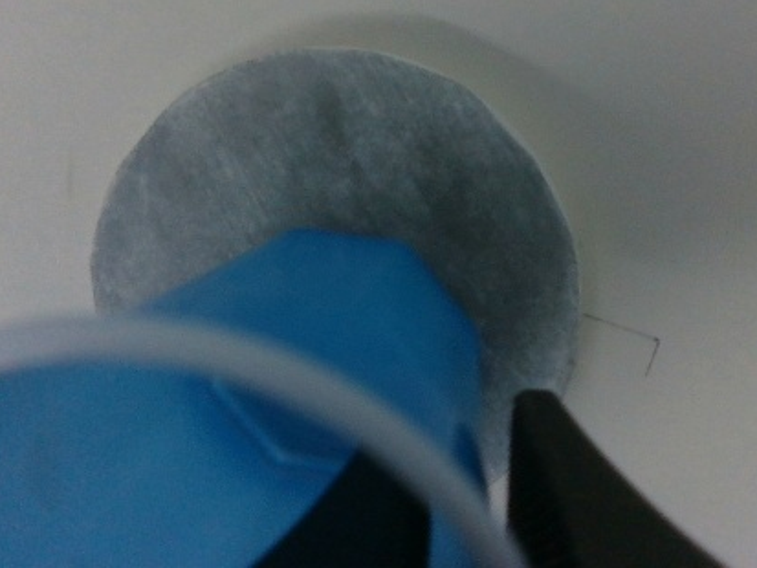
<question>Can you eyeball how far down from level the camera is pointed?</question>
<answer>About 78°</answer>
